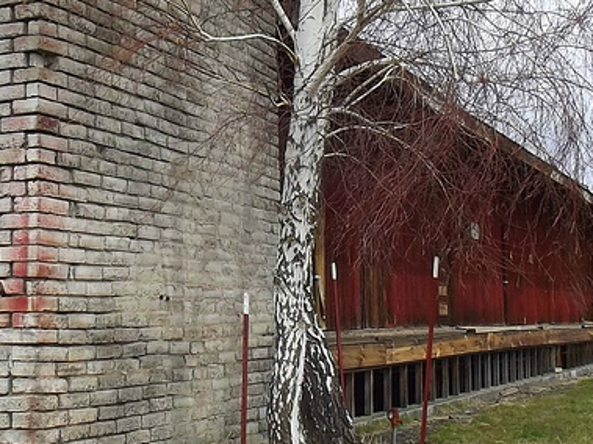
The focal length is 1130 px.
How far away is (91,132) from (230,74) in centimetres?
207

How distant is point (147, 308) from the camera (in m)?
8.10

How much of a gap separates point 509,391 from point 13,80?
442 inches

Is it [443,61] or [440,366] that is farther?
[440,366]

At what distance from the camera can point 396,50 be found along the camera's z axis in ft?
26.8

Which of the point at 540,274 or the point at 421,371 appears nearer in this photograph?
the point at 421,371

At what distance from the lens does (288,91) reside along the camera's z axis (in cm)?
1125

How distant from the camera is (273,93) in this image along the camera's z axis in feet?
32.4

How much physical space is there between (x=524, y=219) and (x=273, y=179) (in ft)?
23.2

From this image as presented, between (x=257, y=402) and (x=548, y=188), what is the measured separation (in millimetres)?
2982

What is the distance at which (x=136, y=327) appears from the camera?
7939 millimetres

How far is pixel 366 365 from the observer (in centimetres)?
1115

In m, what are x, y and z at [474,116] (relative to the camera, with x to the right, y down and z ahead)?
(1.22, -0.72, 7.75)

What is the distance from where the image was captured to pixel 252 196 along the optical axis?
9.62 meters

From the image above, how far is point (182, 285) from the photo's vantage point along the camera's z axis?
336 inches

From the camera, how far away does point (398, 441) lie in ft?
36.4

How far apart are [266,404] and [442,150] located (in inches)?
91.7

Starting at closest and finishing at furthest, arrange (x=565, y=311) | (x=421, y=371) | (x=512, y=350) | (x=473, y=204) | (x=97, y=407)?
(x=97, y=407) → (x=473, y=204) → (x=421, y=371) → (x=512, y=350) → (x=565, y=311)

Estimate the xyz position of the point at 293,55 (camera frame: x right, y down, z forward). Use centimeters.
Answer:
(-2, -121, 819)

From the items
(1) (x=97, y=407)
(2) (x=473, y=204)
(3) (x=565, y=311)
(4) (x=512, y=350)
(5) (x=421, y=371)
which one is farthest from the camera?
(3) (x=565, y=311)

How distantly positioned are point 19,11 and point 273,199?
11.0ft

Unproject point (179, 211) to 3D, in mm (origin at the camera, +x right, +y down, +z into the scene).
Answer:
(-886, -78, 8561)

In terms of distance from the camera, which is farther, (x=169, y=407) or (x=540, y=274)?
(x=540, y=274)
